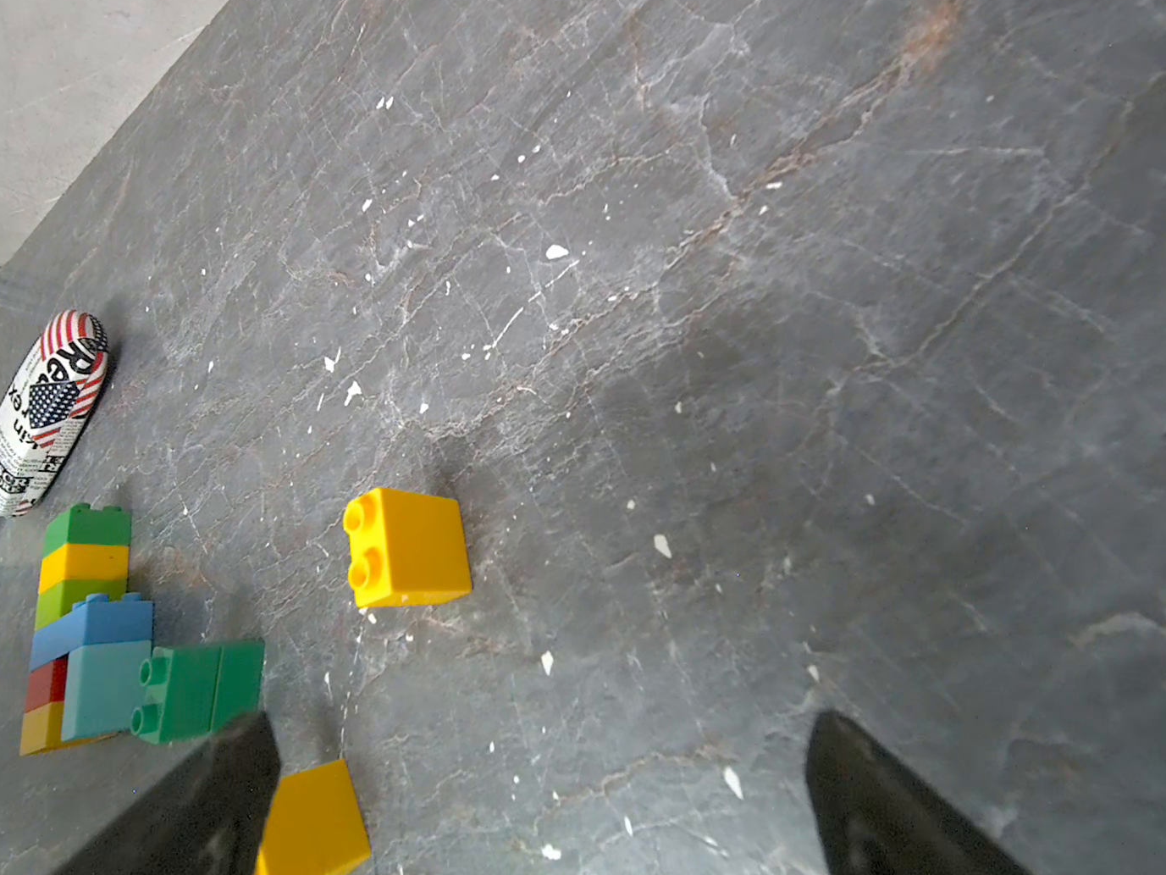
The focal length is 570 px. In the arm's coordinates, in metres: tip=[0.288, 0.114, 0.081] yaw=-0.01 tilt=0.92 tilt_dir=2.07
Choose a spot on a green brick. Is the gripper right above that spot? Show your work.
Green brick: pixel (84, 525)
Going straight down, the gripper lands at: (696, 689)
Gap right in the image ≈ -0.342 m
Gap up in the image ≈ 0.059 m
Image right, in the arm's axes = (cos(yaw), sin(yaw)) = (cos(-0.01), sin(-0.01)) = (1.000, -0.010)
Image up, in the arm's axes = (-sin(yaw), cos(yaw)) = (0.010, 1.000)
Move = gap right * image right + gap up * image up = -0.342 * (1.000, -0.010) + 0.059 * (0.010, 1.000) = (-0.341, 0.062) m
Target = tip + move = (0.288, 0.114) + (-0.341, 0.062) = (-0.053, 0.176) m
Distance to move = sqrt((-0.341)^2 + 0.062^2) = 0.347 m
Lined up (within 0.02 m)? 0.347 >= 0.02, so no
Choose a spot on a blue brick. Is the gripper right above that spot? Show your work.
Blue brick: pixel (101, 620)
Going straight down, the gripper lands at: (696, 689)
Gap right in the image ≈ -0.297 m
Gap up in the image ≈ 0.011 m
Image right, in the arm's axes = (cos(yaw), sin(yaw)) = (cos(-0.01), sin(-0.01)) = (1.000, -0.010)
Image up, in the arm's axes = (-sin(yaw), cos(yaw)) = (0.010, 1.000)
Move = gap right * image right + gap up * image up = -0.297 * (1.000, -0.010) + 0.011 * (0.010, 1.000) = (-0.297, 0.014) m
Target = tip + move = (0.288, 0.114) + (-0.297, 0.014) = (-0.009, 0.128) m
Distance to move = sqrt((-0.297)^2 + 0.014^2) = 0.297 m
Lined up (within 0.02 m)? 0.297 >= 0.02, so no
